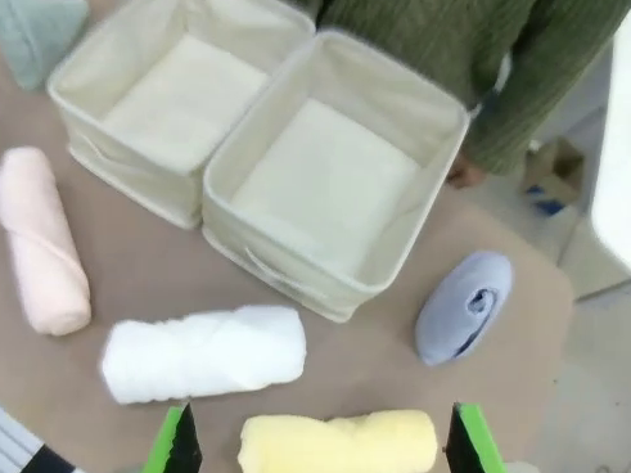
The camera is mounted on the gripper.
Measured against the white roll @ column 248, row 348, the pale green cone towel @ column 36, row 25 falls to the left in the image.
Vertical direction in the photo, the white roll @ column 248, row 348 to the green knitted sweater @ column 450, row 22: up.
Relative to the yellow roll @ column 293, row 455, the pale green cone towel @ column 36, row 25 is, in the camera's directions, 35 cm to the left, 52 cm up and 1 cm forward.
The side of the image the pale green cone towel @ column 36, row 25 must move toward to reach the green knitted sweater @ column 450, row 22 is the right.
